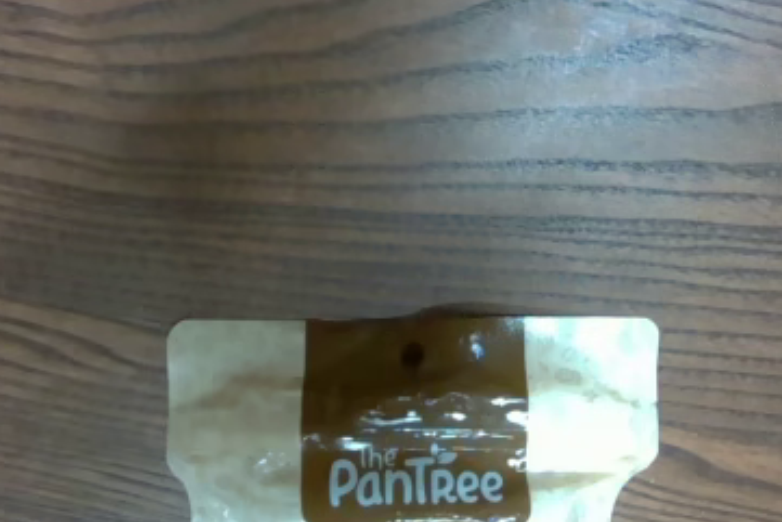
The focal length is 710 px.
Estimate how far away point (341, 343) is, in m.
0.221
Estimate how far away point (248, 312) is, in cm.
22.4
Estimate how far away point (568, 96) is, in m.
0.205
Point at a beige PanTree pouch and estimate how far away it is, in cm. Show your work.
Position in the image: (408, 451)
Edges: (191, 511), (611, 511)
Apparent size = 611 - 191 = 420 px
Real size ≈ 13.7 cm
Depth = focal length * real size / apparent size = 710 * 13.7 / 420 = 23.2 cm
